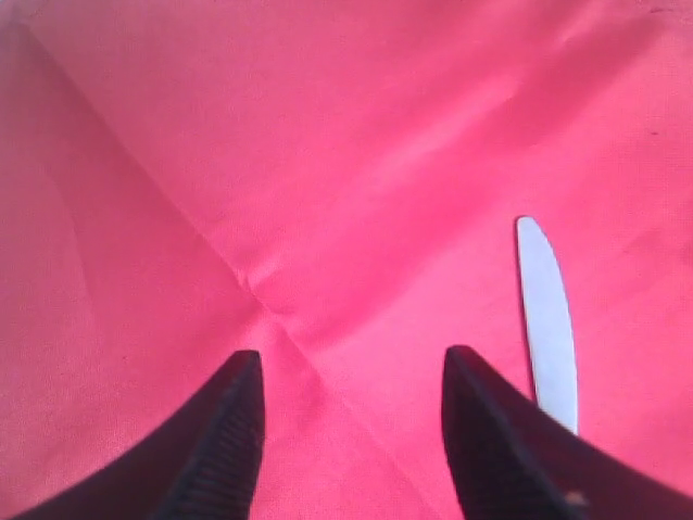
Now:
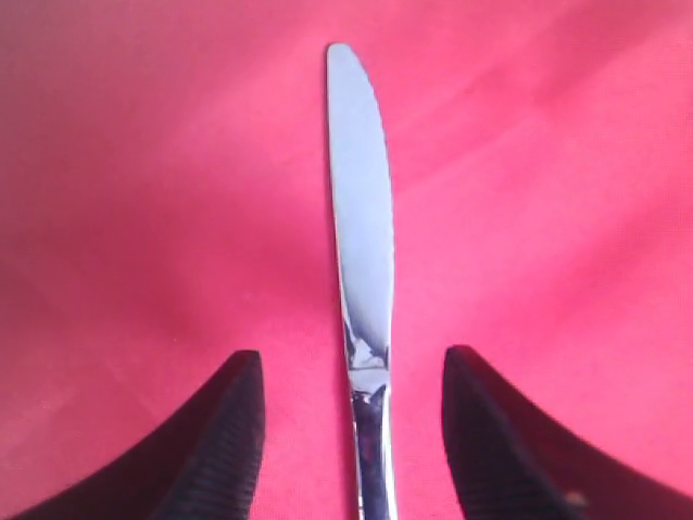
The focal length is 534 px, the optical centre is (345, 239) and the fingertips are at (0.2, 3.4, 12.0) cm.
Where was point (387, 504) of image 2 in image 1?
out of view
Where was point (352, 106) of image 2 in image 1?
[538, 262]
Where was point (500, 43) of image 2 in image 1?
[649, 215]
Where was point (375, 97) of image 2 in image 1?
[554, 255]
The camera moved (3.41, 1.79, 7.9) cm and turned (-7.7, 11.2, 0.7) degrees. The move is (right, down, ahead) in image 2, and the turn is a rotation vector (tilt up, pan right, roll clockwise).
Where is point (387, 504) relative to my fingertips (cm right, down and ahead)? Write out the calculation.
In image 1: out of view, so can't triangulate
Estimated depth: about 14.0 cm
Right of the camera = (x - centre x) * depth / focal length = (387 - 345) * 14.0 / 534 = 1.1 cm
Down from the camera = (y - centre y) * depth / focal length = (504 - 239) * 14.0 / 534 = 6.9 cm
From the fingertips = (right, down, depth) - fingertips = (1.1, 6.9, 14.0) - (0.2, 3.4, 12.0) = (0.9, 3.5, 2.0) cm
Would the fingertips close on that exact spot? no
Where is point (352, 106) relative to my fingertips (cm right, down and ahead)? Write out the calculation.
In image 1: (538, 262)
Lens distortion: small
Corrected for the turn = (538, 262) rotated by (7.7, -11.2, -0.7) degrees = (427, 189)
Shift in y = 189 - 106 = 83 px
Pixels from centre = 189 - 239 = -50 px
Depth = (focal length * move down - pixels from centre * move ahead) / shift = (534 * 1.79 - (-50) * 7.9) / 83 = (955.86 - (-395)) / 83 = 1350.86 / 83 = 16.3 cm
Right of the camera = (x - centre x) * depth / focal length = (352 - 345) * 16.3 / 534 = 0.2 cm
Down from the camera = (y - centre y) * depth / focal length = (106 - 239) * 16.3 / 534 = -4.1 cm
From the fingertips = (right, down, depth) - fingertips = (0.2, -4.1, 16.3) - (0.2, 3.4, 12.0) = (0.0, -7.5, 4.3) cm
Would the fingertips close on that exact spot? no
